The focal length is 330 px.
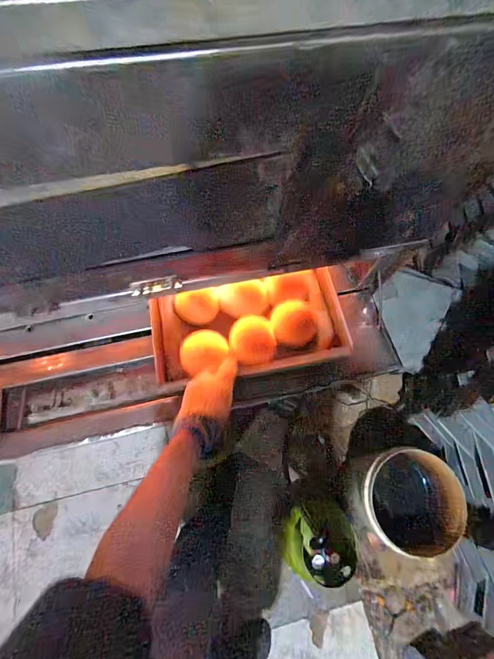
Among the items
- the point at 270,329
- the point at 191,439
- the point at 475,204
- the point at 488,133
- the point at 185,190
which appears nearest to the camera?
the point at 191,439

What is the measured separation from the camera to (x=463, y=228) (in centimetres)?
129.1

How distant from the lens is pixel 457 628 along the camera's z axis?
117.0 cm

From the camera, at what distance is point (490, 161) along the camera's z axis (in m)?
1.127

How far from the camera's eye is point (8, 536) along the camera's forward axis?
1.180 m

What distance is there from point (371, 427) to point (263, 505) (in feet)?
1.845

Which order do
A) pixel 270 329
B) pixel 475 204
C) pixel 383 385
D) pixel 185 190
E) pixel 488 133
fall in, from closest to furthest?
pixel 185 190, pixel 270 329, pixel 488 133, pixel 475 204, pixel 383 385

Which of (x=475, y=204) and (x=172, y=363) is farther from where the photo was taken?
(x=475, y=204)

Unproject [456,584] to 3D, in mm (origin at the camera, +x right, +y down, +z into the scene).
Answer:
(769, 938, 1200)

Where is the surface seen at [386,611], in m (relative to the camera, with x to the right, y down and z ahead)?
(0.514, 1.039, 1.201)

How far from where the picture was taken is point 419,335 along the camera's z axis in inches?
54.88

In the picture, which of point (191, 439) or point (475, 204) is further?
point (475, 204)

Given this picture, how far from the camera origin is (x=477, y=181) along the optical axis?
1.189 metres

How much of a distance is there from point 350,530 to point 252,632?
1.604ft

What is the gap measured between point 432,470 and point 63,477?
1333mm

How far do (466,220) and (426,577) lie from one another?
1.385 metres

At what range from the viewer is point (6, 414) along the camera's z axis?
71.0 centimetres

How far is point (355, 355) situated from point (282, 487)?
64.3cm

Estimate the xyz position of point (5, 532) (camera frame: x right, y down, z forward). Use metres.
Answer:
(-0.873, 0.733, 1.179)

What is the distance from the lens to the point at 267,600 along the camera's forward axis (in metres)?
1.173

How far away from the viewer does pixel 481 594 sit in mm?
1086

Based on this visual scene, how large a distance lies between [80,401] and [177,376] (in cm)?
23.2
